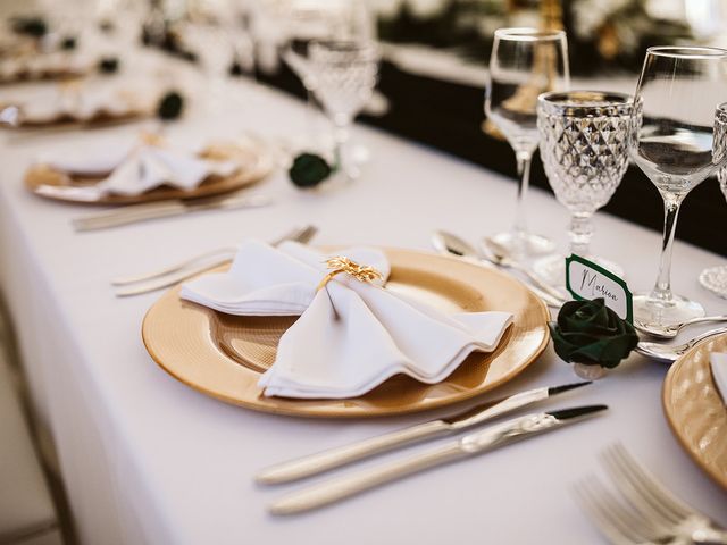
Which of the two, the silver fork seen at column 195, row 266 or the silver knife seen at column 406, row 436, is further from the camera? It's the silver fork.
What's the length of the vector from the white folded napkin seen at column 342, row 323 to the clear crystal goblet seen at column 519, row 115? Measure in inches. That's roughly 12.8 in.
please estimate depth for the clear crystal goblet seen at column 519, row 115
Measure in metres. The clear crystal goblet seen at column 519, row 115 sits about 1.076 m away.
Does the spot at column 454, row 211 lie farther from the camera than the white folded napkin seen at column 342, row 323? yes
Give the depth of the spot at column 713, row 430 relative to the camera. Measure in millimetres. Somewhere near 737 mm.
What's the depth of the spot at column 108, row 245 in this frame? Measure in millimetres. Maybe 1164 mm.
